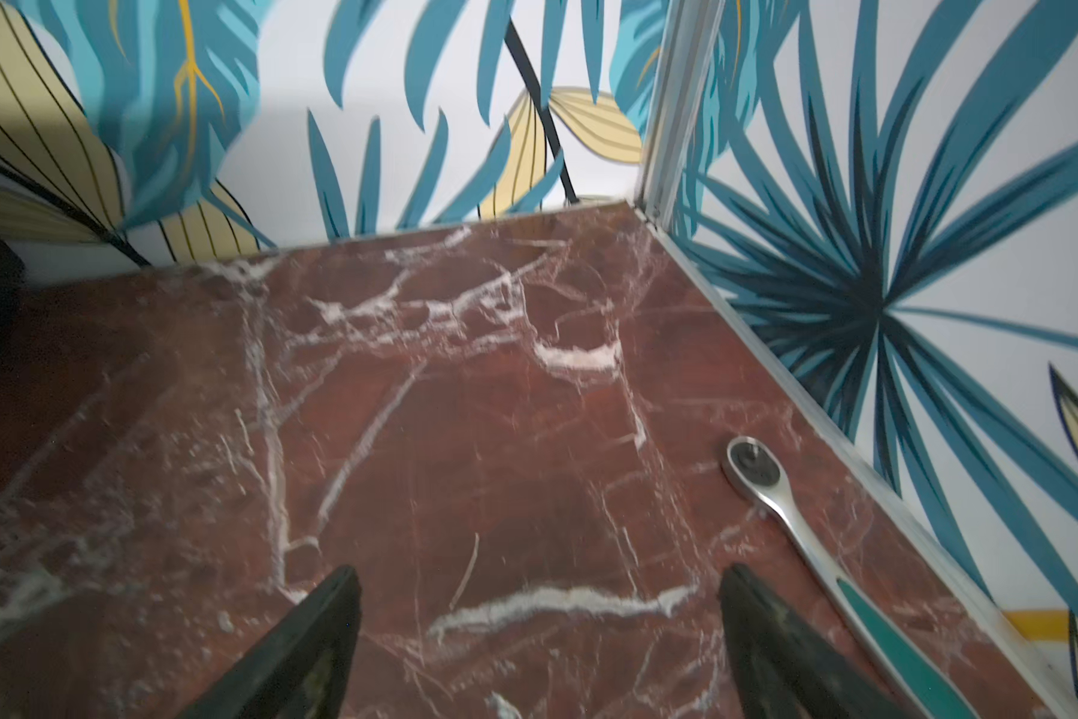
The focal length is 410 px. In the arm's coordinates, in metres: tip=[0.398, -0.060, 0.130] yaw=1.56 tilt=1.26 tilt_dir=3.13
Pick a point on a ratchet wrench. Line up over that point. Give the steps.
Ratchet wrench: at (775, 492)
Going straight down, the gripper lands at: (535, 681)
Error right in the image ≈ 0.129 m
Error up in the image ≈ 0.076 m
Image right, in the arm's axes = (cos(yaw), sin(yaw)) = (cos(1.56), sin(1.56)) = (0.011, 1.000)
Image up, in the arm's axes = (-sin(yaw), cos(yaw)) = (-1.000, 0.011)
Move = error right * image right + error up * image up = 0.129 * (0.011, 1.000) + 0.076 * (-1.000, 0.011) = (-0.075, 0.130) m
New position = tip + move = (0.398, -0.060) + (-0.075, 0.130) = (0.323, 0.070) m
Length of the move = sqrt((-0.075)^2 + 0.130^2) = 0.150 m
Lined up before moving (within 0.02 m)? 0.150 >= 0.02, so no
